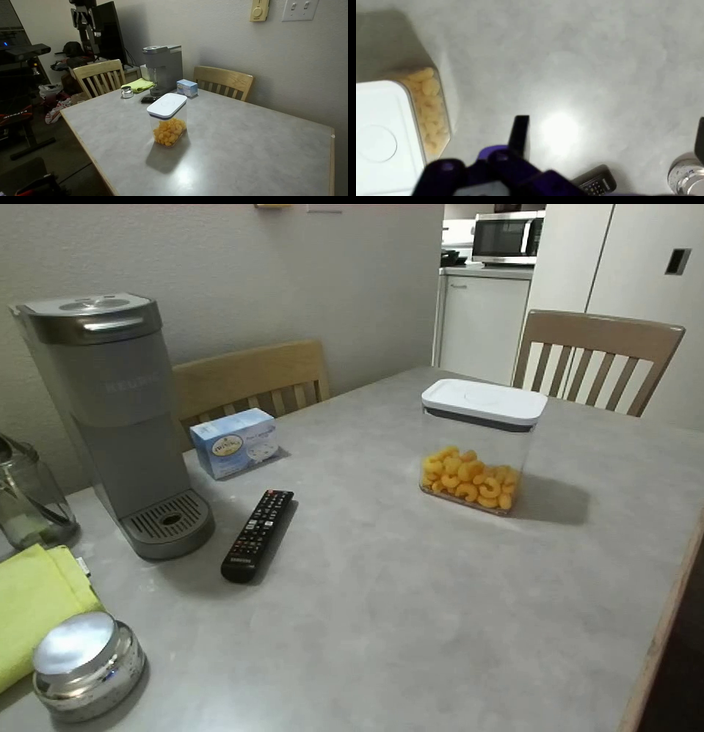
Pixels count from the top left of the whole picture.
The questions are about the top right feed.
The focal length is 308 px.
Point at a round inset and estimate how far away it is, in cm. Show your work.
Position in the image: (375, 143)
Edge pixels: (360, 128), (390, 158)
Size in pixels = √((390 - 360)² + (158 - 128)²) = 42 px
Actual size ≈ 5.1 cm
Depth = focal length · actual size / size in pixels = 308 · 5.1 / 42 = 37.4 cm
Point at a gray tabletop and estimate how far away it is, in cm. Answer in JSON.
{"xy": [604, 40], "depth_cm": 53.4}
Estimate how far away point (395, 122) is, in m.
0.38
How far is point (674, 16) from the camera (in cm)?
51.9
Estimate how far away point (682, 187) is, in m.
0.58
